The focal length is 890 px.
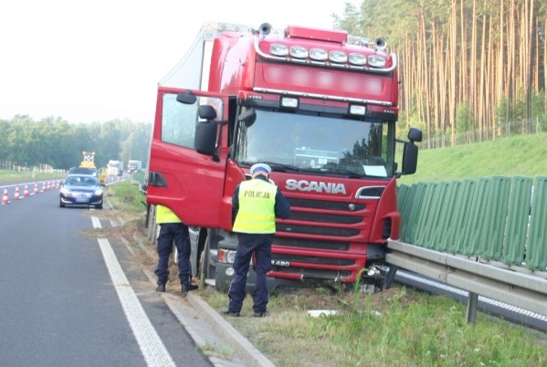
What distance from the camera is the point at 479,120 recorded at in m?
64.0

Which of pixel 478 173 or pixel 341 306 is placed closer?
pixel 341 306

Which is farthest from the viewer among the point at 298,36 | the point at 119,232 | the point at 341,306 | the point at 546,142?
the point at 546,142

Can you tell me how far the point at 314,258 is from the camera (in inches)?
449

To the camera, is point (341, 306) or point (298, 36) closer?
point (341, 306)

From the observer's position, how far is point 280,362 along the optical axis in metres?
7.45

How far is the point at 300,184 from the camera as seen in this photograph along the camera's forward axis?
36.6ft

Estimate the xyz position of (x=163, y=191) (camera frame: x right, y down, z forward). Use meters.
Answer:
(-1.45, 0.10, 11.77)

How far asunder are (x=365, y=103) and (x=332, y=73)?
58cm

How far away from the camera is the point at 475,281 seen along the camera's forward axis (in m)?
9.13

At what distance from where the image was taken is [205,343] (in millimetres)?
8434

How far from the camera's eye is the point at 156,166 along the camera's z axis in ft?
38.6

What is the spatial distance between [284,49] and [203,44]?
88.4 inches

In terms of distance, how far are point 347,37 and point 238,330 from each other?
17.9ft

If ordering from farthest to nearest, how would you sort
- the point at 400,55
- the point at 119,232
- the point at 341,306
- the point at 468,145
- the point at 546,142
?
the point at 400,55, the point at 468,145, the point at 546,142, the point at 119,232, the point at 341,306

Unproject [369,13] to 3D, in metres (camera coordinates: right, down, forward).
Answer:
(8.31, -14.75, 76.83)

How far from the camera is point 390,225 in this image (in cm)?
1176

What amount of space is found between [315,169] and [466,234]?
2.04 meters

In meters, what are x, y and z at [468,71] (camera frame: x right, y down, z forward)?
(15.06, -8.62, 68.35)

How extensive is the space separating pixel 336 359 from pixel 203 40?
6992 millimetres

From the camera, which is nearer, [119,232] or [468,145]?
[119,232]

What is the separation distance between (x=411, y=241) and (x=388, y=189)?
1262 millimetres

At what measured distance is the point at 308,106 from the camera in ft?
37.6
